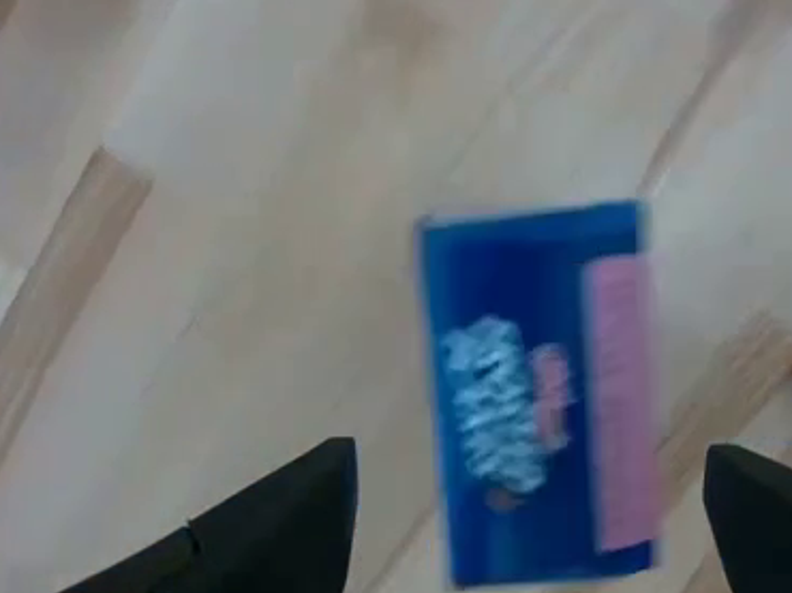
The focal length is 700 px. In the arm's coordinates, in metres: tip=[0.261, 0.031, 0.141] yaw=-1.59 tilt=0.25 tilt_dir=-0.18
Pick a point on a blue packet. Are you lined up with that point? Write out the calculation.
Blue packet: at (542, 394)
Spot straight below the gripper: (523, 445)
Gap right in the image: about 0.004 m
Gap up in the image: about 0.010 m
Image right, in the arm's axes = (cos(yaw), sin(yaw)) = (cos(-1.59), sin(-1.59)) = (-0.019, -1.000)
Image up, in the arm's axes = (-sin(yaw), cos(yaw)) = (1.000, -0.019)
Move = gap right * image right + gap up * image up = 0.004 * (-0.019, -1.000) + 0.010 * (1.000, -0.019) = (0.010, -0.004) m
Goal = tip + move = (0.261, 0.031) + (0.010, -0.004) = (0.271, 0.027) m
Distance to move = sqrt(0.010^2 + (-0.004)^2) = 0.011 m
Lined up (within 0.02 m)? 0.011 < 0.02, so yes
